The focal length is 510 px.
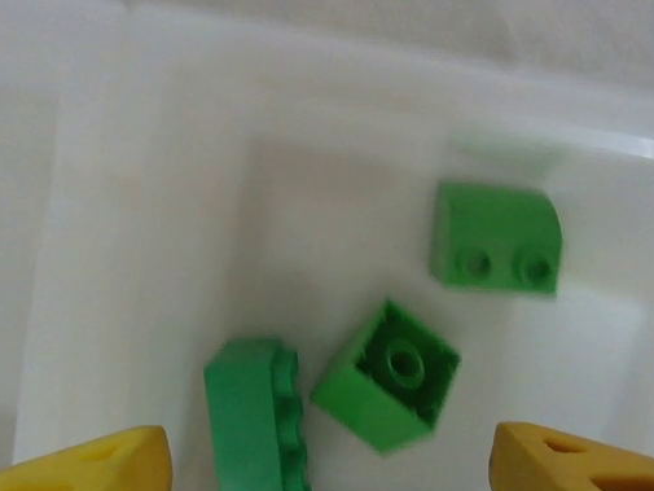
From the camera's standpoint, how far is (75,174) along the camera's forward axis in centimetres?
9.9

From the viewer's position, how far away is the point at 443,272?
14.5cm

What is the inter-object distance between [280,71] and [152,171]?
0.102ft

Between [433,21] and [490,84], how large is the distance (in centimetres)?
8.8

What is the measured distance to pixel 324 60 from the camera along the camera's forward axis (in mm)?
94

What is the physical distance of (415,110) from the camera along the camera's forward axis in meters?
0.095

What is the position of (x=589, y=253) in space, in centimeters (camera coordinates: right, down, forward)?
(8.8, 0.3, 17.1)

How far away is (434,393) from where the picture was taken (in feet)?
0.508

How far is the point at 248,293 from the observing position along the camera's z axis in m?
0.174

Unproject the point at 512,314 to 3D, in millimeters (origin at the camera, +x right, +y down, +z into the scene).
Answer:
(62, 23, 171)

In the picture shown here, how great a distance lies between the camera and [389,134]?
16.8 centimetres

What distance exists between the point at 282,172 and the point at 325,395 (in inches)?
2.89

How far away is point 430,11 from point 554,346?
12.0cm

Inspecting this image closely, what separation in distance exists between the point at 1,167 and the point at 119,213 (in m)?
0.109

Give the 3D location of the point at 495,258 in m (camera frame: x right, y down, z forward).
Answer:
(0.046, 0.004, 0.140)

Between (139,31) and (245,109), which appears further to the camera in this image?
(245,109)

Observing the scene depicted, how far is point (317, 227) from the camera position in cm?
17.1

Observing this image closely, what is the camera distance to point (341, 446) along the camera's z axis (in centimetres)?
17.7

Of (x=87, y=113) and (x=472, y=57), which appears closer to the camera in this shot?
(x=87, y=113)

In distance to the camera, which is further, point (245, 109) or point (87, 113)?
point (245, 109)
